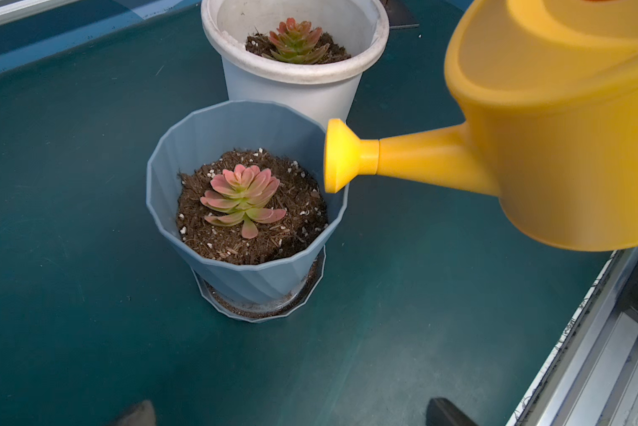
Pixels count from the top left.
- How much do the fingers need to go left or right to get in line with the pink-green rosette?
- right 0.5 centimetres
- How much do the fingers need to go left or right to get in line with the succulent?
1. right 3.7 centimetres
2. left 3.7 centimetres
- 2. left 3.7 centimetres
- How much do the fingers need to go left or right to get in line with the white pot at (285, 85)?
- left 0.5 centimetres
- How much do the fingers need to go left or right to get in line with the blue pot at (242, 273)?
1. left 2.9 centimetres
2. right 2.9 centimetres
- 1. left 2.9 centimetres
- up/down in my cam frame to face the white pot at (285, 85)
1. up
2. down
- 1. up
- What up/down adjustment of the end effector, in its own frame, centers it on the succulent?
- up 1.8 centimetres
